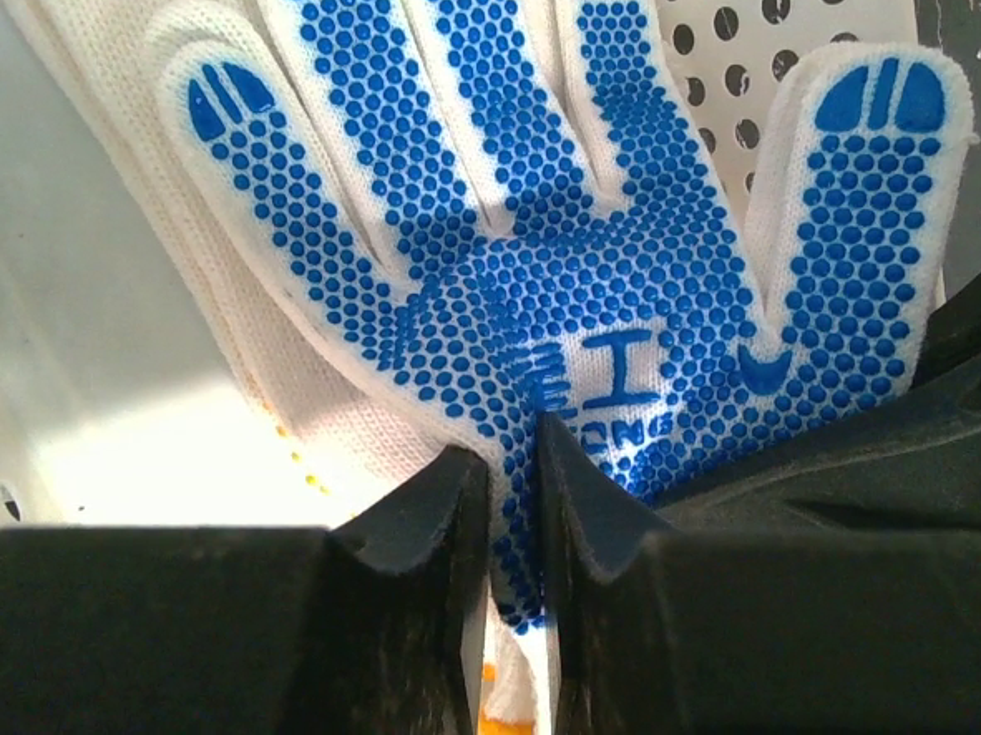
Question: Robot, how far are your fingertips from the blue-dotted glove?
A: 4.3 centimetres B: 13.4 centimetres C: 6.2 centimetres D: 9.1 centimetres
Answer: A: 4.3 centimetres

